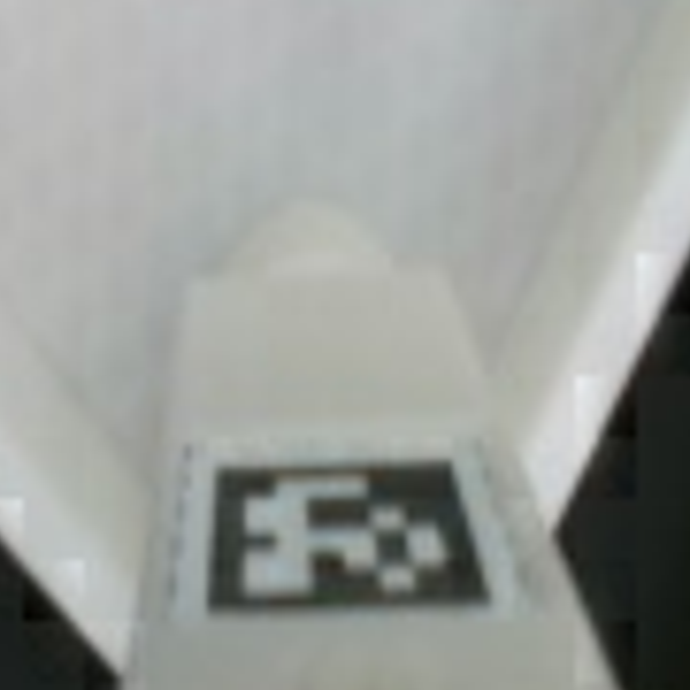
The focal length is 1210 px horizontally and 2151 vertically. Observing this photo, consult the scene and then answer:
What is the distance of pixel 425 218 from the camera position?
174 millimetres

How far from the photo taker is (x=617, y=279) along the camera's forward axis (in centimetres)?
15.0

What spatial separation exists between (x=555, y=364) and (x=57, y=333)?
0.071m

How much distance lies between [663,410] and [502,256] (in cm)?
2.8

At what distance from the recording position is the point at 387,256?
6.87 inches

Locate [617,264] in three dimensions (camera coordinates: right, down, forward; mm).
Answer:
(33, -5, 151)

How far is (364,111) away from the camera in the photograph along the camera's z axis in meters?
0.172

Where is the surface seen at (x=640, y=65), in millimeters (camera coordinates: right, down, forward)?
(41, -22, 172)

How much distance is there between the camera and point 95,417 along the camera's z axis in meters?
0.175

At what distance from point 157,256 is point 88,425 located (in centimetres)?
1.7

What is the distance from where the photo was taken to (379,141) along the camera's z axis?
0.567 feet

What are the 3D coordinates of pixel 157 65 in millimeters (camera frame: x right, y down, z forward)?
(-26, -22, 169)

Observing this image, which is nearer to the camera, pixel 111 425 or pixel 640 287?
pixel 640 287

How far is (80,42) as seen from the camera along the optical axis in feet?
0.553

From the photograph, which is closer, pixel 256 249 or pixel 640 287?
pixel 640 287

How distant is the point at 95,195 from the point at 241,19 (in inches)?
0.98

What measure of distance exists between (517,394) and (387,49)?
3.3 centimetres

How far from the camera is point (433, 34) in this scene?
17.1 centimetres

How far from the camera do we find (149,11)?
0.168 meters
